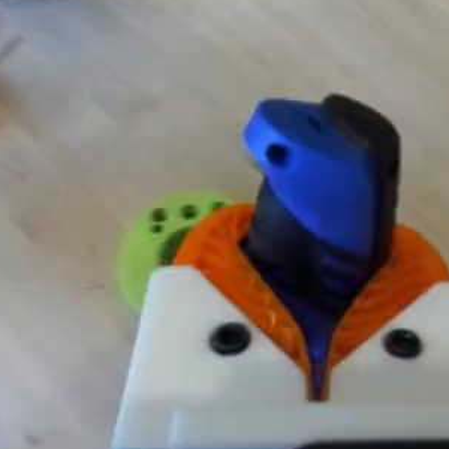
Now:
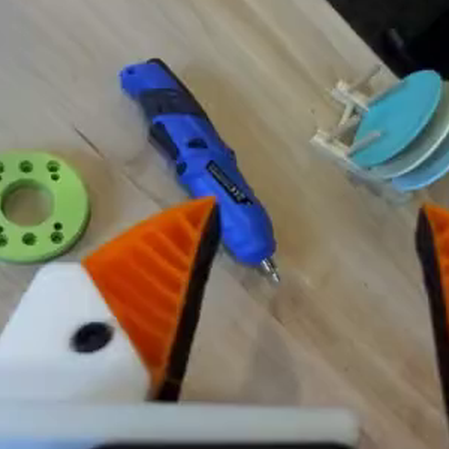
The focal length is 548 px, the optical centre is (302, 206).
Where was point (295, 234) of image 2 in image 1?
out of view
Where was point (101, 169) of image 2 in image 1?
hidden
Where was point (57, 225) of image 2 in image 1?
hidden
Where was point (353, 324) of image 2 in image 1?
out of view
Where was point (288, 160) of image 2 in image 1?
out of view
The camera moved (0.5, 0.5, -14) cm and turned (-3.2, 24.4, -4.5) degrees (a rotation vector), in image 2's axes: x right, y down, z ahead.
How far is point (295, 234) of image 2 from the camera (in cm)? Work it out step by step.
In image 1: out of view, so can't triangulate
Estimated depth ~ 54.4 cm
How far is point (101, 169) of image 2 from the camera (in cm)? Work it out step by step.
In image 1: hidden, so can't triangulate
Estimated depth ~ 48.0 cm
